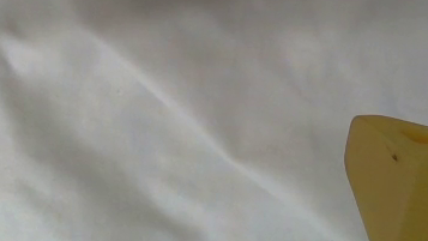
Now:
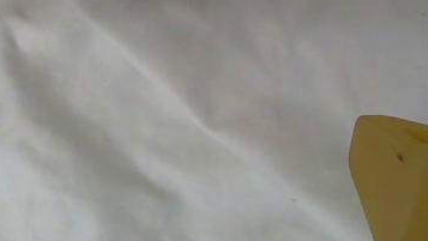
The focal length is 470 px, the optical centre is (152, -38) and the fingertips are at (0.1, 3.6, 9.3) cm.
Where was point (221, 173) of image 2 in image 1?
[248, 209]
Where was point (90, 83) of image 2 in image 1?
[98, 109]
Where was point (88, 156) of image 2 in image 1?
[97, 194]
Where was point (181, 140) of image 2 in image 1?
[203, 173]
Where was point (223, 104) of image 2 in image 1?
[251, 132]
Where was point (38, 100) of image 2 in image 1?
[38, 131]
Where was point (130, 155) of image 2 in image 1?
[145, 190]
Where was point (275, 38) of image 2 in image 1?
[310, 55]
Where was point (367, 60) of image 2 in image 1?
[415, 81]
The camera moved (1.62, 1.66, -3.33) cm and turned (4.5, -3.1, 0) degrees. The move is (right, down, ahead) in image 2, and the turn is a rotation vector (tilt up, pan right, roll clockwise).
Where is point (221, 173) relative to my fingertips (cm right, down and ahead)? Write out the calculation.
In image 1: (248, 209)
Lens distortion: small
Without the rotation = (248, 209) rotated by (-4.5, 3.1, 0) degrees = (280, 262)
Parallax in y = 262 - 173 = 89 px
Pixels from centre = 262 - (-38) = 300 px
Depth = (focal length * move down - pixels from centre * move ahead) / parallax = (470 * 1.66 - 300 * (-3.33)) / 89 = (780.2 - (-999)) / 89 = 1779.2 / 89 = 20.0 cm
Right of the camera = (x - centre x) * depth / focal length = (221 - 152) * 20.0 / 470 = 2.9 cm
Down from the camera = (y - centre y) * depth / focal length = (173 - (-38)) * 20.0 / 470 = 9.0 cm
Offset = (right, down, depth) - fingertips = (2.9, 9.0, 20.0) - (0.1, 3.6, 9.3) = (2.8, 5.4, 10.7) cm
Between the fingers? no
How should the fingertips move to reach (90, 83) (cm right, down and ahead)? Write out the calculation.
In image 1: (98, 109)
Lens distortion: small
Without the rotation = (98, 109) rotated by (-4.5, 3.1, 0) degrees = (122, 150)
Parallax in y = 150 - 83 = 67 px
Pixels from centre = 150 - (-38) = 188 px
Depth = (focal length * move down - pixels from centre * move ahead) / parallax = (470 * 1.66 - 188 * (-3.33)) / 67 = (780.2 - (-626.04)) / 67 = 1406.24 / 67 = 21.0 cm
Right of the camera = (x - centre x) * depth / focal length = (90 - 152) * 21.0 / 470 = -2.8 cm
Down from the camera = (y - centre y) * depth / focal length = (83 - (-38)) * 21.0 / 470 = 5.4 cm
Offset = (right, down, depth) - fingertips = (-2.8, 5.4, 21.0) - (0.1, 3.6, 9.3) = (-2.9, 1.8, 11.7) cm
Between the fingers? no
